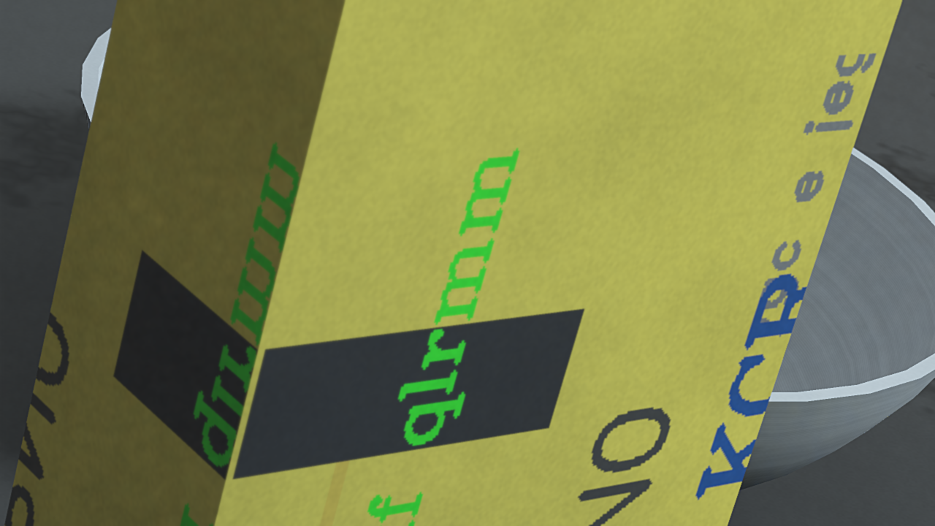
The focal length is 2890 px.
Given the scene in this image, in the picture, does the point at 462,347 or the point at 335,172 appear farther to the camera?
the point at 462,347

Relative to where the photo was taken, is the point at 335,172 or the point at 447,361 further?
the point at 447,361

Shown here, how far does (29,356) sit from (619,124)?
9.21 inches

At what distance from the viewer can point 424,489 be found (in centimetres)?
33.3

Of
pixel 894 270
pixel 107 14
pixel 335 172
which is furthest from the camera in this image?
pixel 107 14

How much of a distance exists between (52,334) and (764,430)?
179mm

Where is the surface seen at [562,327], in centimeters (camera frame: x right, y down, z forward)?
(1.1, 0.7, 33.4)

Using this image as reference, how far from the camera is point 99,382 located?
32.8cm

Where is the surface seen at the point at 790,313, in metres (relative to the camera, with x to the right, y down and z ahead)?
(0.040, 0.006, 0.361)

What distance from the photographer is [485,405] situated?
332 mm

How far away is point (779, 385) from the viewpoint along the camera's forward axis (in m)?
0.57

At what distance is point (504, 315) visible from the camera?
12.87 inches

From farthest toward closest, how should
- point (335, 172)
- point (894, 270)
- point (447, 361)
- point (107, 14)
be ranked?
point (107, 14) → point (894, 270) → point (447, 361) → point (335, 172)

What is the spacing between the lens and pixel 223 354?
1.016ft

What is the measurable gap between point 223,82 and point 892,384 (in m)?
0.22

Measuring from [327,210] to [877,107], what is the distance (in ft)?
1.63

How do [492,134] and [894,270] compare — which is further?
[894,270]

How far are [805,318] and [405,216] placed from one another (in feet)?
0.93

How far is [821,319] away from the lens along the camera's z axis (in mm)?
578

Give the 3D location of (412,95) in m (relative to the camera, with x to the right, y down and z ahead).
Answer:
(-0.006, -0.017, 0.301)

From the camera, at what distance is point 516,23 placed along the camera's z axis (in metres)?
0.31

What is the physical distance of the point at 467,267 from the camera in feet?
1.05

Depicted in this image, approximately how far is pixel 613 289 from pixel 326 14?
0.203 feet
